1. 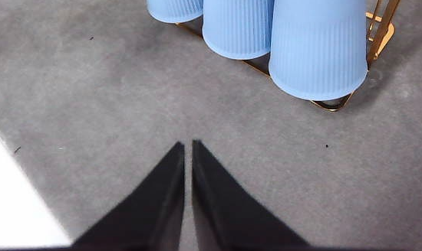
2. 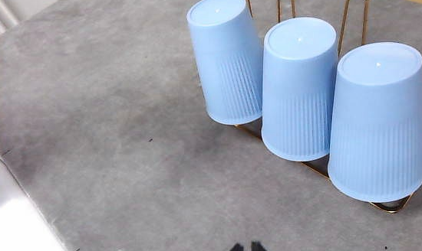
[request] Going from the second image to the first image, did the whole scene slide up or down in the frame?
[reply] up
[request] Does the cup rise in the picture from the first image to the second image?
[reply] no
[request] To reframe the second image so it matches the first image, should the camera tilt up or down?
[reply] down
